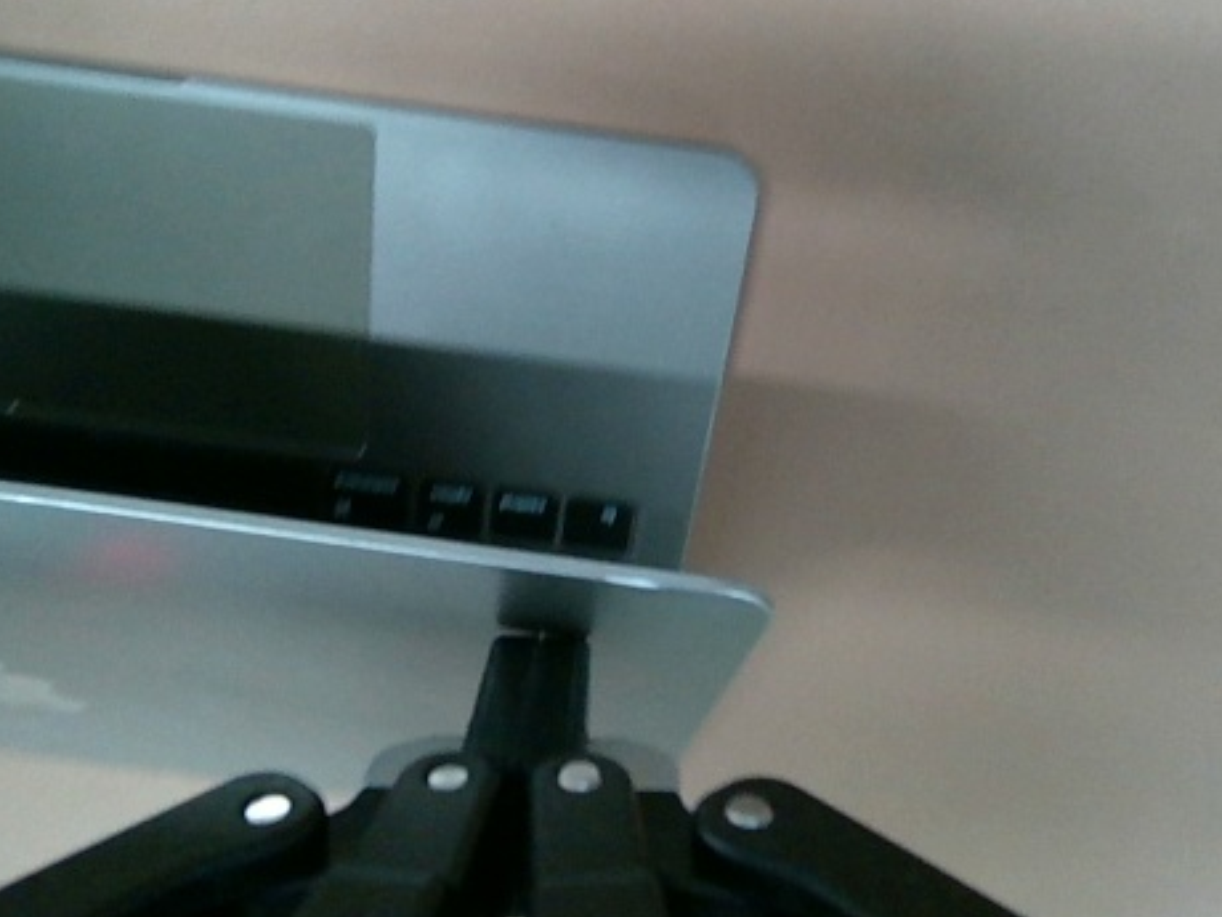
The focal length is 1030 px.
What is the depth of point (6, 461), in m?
0.258
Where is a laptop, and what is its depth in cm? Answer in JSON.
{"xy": [195, 402], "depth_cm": 25.0}
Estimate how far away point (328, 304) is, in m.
0.238
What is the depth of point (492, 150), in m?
0.221
